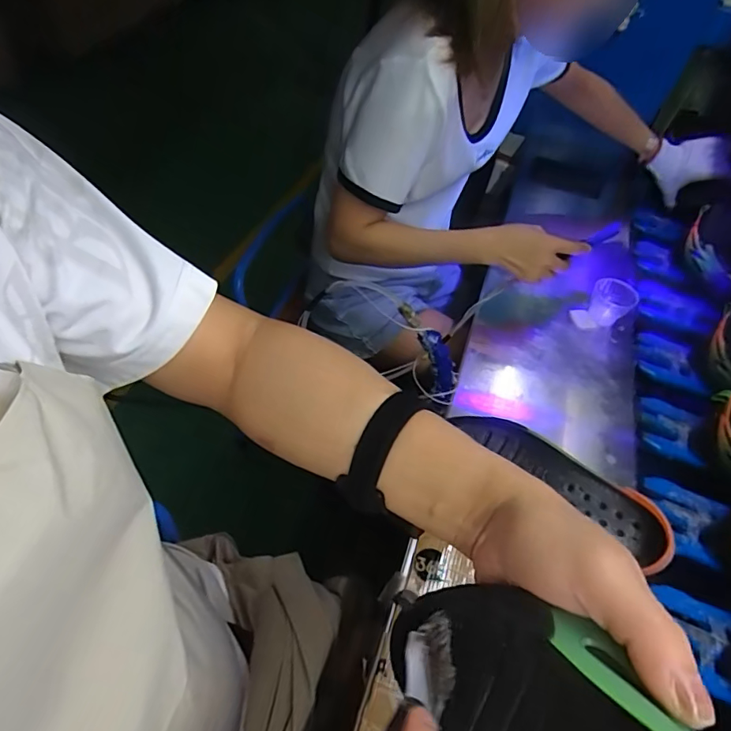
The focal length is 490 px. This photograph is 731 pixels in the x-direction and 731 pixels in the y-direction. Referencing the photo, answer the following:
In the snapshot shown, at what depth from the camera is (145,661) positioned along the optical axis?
0.25 metres

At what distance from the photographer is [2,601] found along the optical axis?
0.19m

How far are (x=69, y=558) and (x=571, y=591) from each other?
220mm

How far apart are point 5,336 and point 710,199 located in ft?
3.39

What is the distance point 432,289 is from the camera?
924 millimetres

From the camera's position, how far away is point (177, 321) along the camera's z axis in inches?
11.73

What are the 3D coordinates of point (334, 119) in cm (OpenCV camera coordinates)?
(-4.3, -34.0, 68.1)

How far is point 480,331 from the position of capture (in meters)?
0.74

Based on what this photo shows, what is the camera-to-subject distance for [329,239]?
0.70m

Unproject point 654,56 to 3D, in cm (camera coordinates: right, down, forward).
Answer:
(51.9, -55.5, 88.3)

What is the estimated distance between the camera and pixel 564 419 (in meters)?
0.62

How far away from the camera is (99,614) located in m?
0.23

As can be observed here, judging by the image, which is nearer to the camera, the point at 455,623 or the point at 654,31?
the point at 455,623

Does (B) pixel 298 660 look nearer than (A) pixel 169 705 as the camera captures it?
No

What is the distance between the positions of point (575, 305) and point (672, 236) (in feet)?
1.18

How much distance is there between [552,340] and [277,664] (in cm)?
53.6

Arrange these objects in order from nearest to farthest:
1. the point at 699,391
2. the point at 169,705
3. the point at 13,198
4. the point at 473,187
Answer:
the point at 13,198
the point at 169,705
the point at 699,391
the point at 473,187

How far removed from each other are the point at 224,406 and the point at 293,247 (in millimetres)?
1648

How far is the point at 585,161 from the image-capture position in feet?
3.18

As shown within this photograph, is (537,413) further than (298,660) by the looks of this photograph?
Yes

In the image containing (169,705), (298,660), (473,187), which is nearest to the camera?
(169,705)

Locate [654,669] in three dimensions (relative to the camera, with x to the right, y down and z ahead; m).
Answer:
(0.107, 0.112, 0.182)

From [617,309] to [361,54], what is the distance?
49.1 centimetres
